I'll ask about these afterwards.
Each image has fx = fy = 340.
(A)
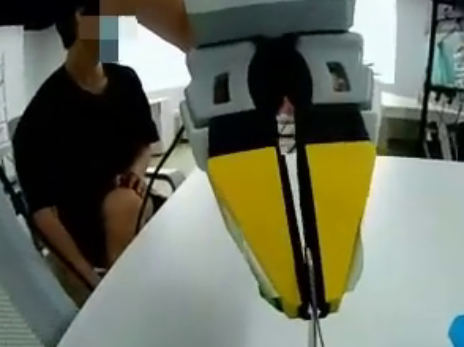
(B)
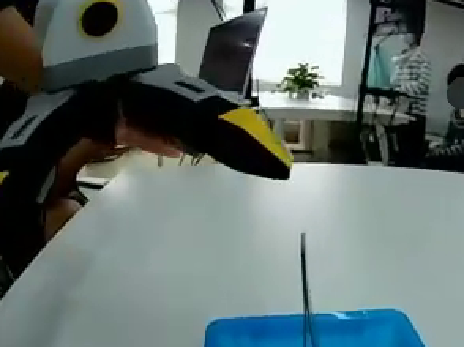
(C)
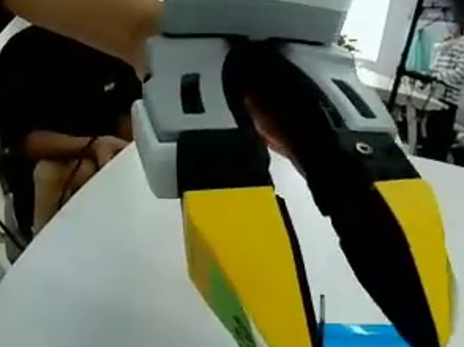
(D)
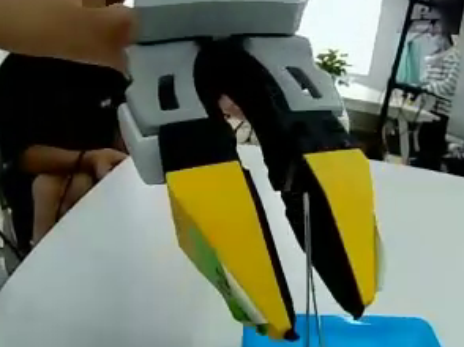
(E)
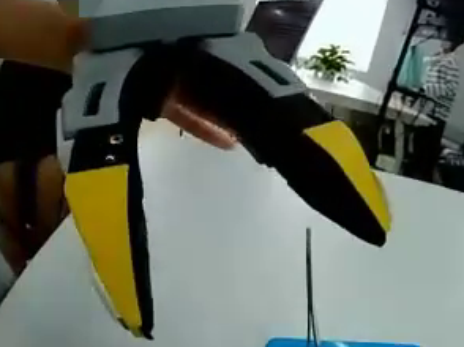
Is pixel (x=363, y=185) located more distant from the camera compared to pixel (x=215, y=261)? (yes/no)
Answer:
no
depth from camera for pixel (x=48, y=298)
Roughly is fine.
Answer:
27 cm
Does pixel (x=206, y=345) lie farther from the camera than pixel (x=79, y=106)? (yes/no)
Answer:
yes
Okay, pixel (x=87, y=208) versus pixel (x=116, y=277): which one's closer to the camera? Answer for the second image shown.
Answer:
pixel (x=116, y=277)
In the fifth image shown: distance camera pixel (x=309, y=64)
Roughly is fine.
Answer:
303 cm
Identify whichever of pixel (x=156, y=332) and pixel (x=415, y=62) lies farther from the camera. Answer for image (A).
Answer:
pixel (x=415, y=62)
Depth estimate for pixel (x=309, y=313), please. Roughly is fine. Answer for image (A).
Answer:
7 cm
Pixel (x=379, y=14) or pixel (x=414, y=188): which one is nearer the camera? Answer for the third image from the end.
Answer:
pixel (x=414, y=188)
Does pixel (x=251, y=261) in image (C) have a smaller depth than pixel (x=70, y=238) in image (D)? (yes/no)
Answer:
yes
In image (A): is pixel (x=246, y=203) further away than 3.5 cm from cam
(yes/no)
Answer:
yes
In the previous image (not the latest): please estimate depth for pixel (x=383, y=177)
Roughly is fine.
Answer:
59 cm
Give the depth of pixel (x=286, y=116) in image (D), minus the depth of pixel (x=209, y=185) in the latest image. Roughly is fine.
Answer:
-41 cm
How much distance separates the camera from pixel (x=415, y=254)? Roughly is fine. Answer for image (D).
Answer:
34 cm
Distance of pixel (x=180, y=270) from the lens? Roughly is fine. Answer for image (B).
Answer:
33 cm
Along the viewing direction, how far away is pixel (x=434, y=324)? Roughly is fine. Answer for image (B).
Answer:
21 cm
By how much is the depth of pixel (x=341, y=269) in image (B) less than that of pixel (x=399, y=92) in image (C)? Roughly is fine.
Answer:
153 cm
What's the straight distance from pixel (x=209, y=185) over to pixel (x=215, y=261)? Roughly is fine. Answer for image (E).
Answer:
19 cm
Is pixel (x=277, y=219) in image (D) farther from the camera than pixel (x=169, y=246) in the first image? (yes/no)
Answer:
yes
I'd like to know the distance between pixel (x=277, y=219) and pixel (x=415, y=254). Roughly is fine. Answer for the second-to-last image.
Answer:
17 cm
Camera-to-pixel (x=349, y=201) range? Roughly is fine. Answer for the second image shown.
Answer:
49 cm
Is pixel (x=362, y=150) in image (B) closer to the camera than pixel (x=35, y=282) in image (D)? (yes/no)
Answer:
no
